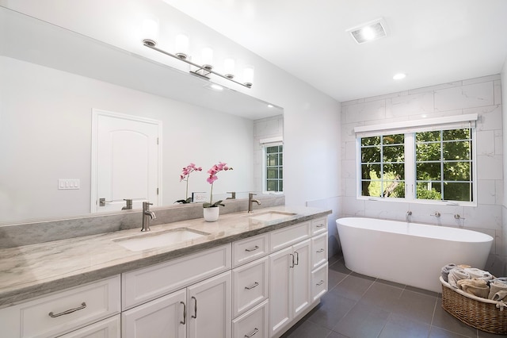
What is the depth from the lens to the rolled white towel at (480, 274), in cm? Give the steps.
Edge pixels: (464, 272), (494, 276)
Actual size across the line of sight ≈ 27.6 cm
Size in pixels = √((494 − 464)² + (276 − 272)²) = 30 px
Focal length ≈ 250 px
Depth = focal length × actual size ÷ size in pixels = 250 × 27.6 ÷ 30 = 230.0 cm
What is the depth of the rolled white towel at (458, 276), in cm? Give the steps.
Edge pixels: (457, 266), (457, 287)
Actual size across the line of sight ≈ 20.2 cm
Size in pixels = 287 − 266 = 21 px
Depth = focal length × actual size ÷ size in pixels = 250 × 20.2 ÷ 21 = 240.5 cm
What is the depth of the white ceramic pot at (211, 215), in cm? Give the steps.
Edge pixels: (203, 214), (219, 214)
Actual size across the line of sight ≈ 12.3 cm
Size in pixels = 219 − 203 = 16 px
Depth = focal length × actual size ÷ size in pixels = 250 × 12.3 ÷ 16 = 192.2 cm
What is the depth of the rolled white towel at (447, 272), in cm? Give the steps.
Edge pixels: (453, 263), (445, 280)
Actual size across the line of sight ≈ 19.3 cm
Size in pixels = √((453 − 445)² + (280 − 263)²) = 19 px
Depth = focal length × actual size ÷ size in pixels = 250 × 19.3 ÷ 19 = 253.9 cm
